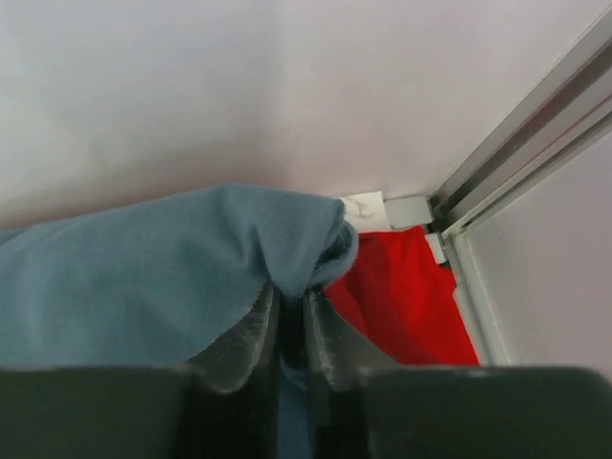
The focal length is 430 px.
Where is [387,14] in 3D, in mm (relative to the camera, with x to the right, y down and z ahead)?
(27, -72, 144)

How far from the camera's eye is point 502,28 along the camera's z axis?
163mm

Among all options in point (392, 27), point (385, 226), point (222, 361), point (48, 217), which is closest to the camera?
point (222, 361)

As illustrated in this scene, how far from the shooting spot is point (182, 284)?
162 millimetres

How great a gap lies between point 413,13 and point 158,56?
0.282 feet

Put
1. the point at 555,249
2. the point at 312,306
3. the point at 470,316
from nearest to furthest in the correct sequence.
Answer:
the point at 312,306 < the point at 555,249 < the point at 470,316

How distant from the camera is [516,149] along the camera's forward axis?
23.7 centimetres

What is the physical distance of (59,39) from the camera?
124 mm

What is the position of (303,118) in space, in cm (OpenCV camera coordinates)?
(-0.1, -4.9, 19.1)

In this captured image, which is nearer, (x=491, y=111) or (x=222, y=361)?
(x=222, y=361)

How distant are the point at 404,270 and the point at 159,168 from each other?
0.13m

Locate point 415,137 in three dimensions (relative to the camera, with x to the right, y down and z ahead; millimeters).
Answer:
(58, -49, 230)

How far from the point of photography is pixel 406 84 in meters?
0.18

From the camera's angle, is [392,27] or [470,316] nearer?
[392,27]

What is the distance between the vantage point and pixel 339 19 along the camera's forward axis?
0.14 metres

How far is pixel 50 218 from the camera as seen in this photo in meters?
0.23

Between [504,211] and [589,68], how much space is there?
0.11m

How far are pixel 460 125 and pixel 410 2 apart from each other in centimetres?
10.2

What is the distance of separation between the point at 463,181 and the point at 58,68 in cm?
23.7

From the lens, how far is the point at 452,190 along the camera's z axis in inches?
11.76

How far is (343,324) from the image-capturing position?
0.10 m

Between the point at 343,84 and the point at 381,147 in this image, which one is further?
the point at 381,147

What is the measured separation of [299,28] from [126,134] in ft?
0.27
